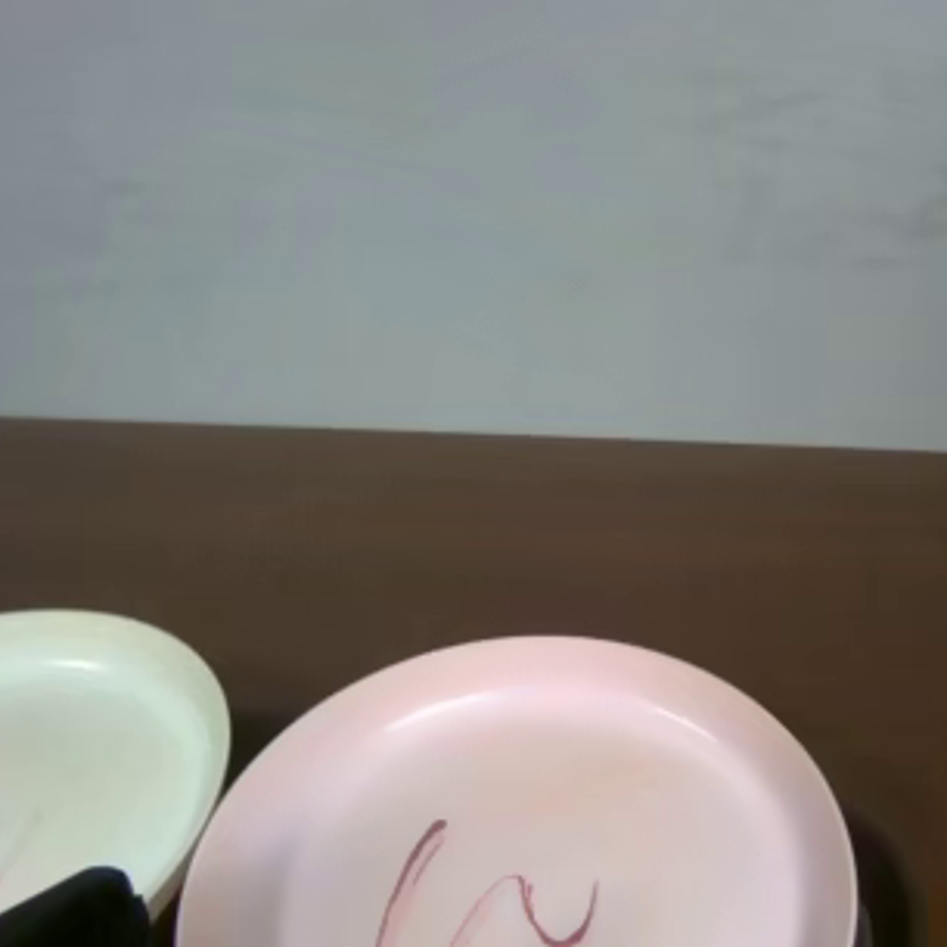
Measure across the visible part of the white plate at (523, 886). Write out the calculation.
Real span: about 18.1 cm
Opposite edges: (190, 878), (852, 878)
Span in the image = 852 - 190 = 662 px
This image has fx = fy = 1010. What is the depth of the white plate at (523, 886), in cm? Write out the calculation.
Depth = focal length * real span / span in the image = 1010 * 18.1 / 662 = 27.6 cm
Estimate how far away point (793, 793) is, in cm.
30.3
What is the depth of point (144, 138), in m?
0.527
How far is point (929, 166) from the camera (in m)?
0.493
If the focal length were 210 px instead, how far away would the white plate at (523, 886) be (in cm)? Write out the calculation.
Depth = focal length * real span / span in the image = 210 * 18.1 / 662 = 5.7 cm
